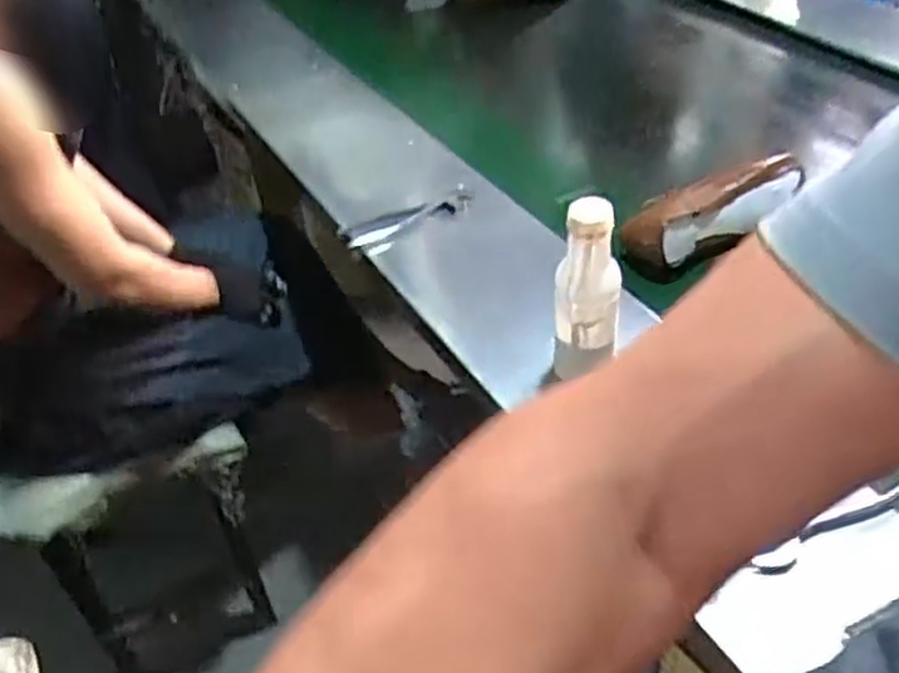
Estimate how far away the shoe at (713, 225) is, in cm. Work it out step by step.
Edges: (625, 261), (799, 163)
True size parallel to the image plane: about 26.0 cm
Size in pixels = sqrt((799 - 625)^2 + (261 - 163)^2) = 200 px
Focal length: about 850 px
Depth = focal length * true size / size in pixels = 850 * 26.0 / 200 = 110.5 cm
